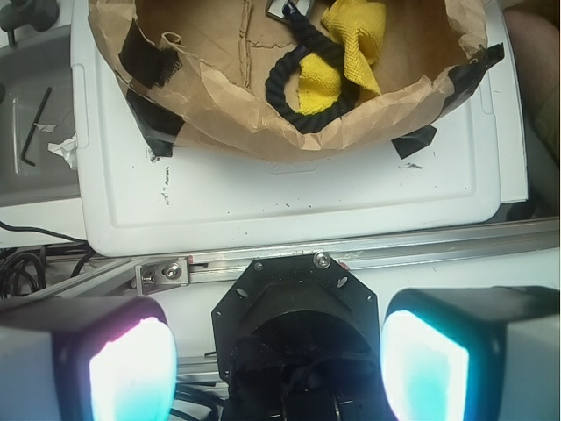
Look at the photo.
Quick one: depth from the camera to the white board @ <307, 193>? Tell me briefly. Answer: Maybe 26.5 cm.
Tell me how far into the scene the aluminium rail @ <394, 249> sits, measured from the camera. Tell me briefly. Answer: About 25.9 cm from the camera.
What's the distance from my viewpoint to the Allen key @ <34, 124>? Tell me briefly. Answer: It's roughly 30.8 cm from the lens.
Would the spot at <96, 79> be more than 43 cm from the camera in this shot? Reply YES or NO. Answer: NO
